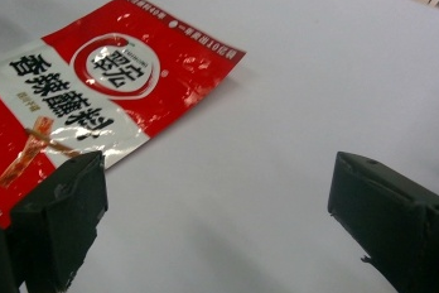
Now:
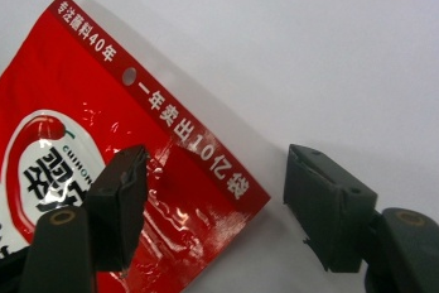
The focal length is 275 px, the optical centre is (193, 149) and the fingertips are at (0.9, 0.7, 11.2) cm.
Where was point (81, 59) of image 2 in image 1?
[142, 16]
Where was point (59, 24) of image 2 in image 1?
[129, 3]
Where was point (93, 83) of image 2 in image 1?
[150, 25]
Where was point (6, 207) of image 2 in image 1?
[74, 75]
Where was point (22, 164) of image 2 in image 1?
[91, 56]
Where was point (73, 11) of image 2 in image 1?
[138, 0]
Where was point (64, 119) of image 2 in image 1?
[128, 38]
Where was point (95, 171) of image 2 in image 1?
[148, 59]
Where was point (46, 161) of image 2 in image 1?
[110, 56]
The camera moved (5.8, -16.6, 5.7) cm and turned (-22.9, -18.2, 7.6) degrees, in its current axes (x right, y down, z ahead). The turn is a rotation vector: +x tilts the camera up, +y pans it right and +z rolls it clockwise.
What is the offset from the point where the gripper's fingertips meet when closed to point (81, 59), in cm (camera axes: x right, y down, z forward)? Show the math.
In image 1: (142, 16)
Lens distortion: small
Without the rotation = (142, 16) rotated by (22.9, 18.2, -7.6) degrees = (197, -152)
Shift in y = -152 - 59 = -211 px
Pixels from centre = -152 - 149 = -301 px
Depth = (focal length * move down - pixels from centre * move ahead) / shift = (275 * (-16.6) - (-301) * 5.7) / (-211) = (-4565 - (-1715.7)) / (-211) = -2849.3 / (-211) = 13.5 cm
Right of the camera = (x - centre x) * depth / focal length = (81 - 193) * 13.5 / 275 = -5.5 cm
Down from the camera = (y - centre y) * depth / focal length = (59 - 149) * 13.5 / 275 = -4.4 cm
Offset = (right, down, depth) - fingertips = (-5.5, -4.4, 13.5) - (0.9, 0.7, 11.2) = (-6.4, -5.1, 2.3) cm
Would the fingertips close on that exact spot? no
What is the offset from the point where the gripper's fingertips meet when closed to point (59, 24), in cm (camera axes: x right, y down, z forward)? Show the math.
In image 1: (129, 3)
Lens distortion: small
Without the rotation = (129, 3) rotated by (22.9, 18.2, -7.6) degrees = (178, -167)
Shift in y = -167 - 24 = -191 px
Pixels from centre = -167 - 149 = -316 px
Depth = (focal length * move down - pixels from centre * move ahead) / shift = (275 * (-16.6) - (-316) * 5.7) / (-191) = (-4565 - (-1801.2)) / (-191) = -2763.8 / (-191) = 14.5 cm
Right of the camera = (x - centre x) * depth / focal length = (59 - 193) * 14.5 / 275 = -7.1 cm
Down from the camera = (y - centre y) * depth / focal length = (24 - 149) * 14.5 / 275 = -6.6 cm
Offset = (right, down, depth) - fingertips = (-7.1, -6.6, 14.5) - (0.9, 0.7, 11.2) = (-8.0, -7.3, 3.3) cm
Would the fingertips close on that exact spot? no
